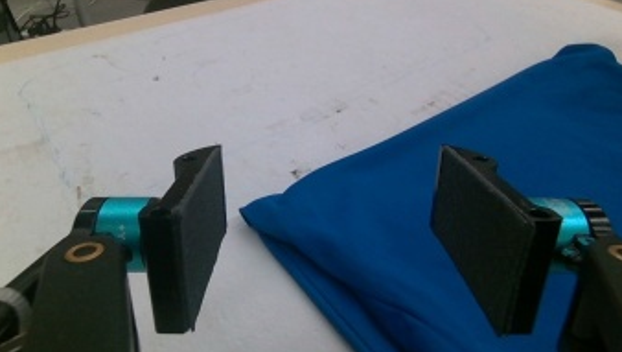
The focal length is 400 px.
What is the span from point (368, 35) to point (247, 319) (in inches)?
12.23

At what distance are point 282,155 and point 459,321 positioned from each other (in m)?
0.141

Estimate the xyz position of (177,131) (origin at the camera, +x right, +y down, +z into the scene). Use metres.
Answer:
(-0.092, -0.030, 0.272)

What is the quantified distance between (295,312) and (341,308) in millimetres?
21

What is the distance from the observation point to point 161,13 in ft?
1.335

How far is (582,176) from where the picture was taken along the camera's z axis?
10.43 inches

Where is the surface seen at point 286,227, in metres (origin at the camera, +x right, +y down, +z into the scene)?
(-0.013, 0.027, 0.210)

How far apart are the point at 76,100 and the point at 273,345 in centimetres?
23.6

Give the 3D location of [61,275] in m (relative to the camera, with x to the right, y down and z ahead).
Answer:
(-0.040, 0.016, 0.062)

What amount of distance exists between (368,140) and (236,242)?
0.120 metres

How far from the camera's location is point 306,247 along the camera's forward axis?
0.201 m

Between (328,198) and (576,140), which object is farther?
(576,140)

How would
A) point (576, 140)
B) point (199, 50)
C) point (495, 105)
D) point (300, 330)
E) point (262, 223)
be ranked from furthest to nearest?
1. point (199, 50)
2. point (495, 105)
3. point (576, 140)
4. point (262, 223)
5. point (300, 330)

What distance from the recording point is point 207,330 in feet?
0.574

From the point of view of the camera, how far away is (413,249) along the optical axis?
0.676 ft

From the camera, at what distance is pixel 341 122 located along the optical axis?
0.957 ft

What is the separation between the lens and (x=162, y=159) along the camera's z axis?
251 mm

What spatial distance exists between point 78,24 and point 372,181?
1.759 m

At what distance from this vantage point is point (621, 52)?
16.15 inches

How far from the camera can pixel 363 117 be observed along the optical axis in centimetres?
29.8

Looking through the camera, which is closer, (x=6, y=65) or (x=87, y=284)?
(x=87, y=284)

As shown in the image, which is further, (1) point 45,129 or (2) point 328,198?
(1) point 45,129

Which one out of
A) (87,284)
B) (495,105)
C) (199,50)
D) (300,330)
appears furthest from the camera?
(199,50)
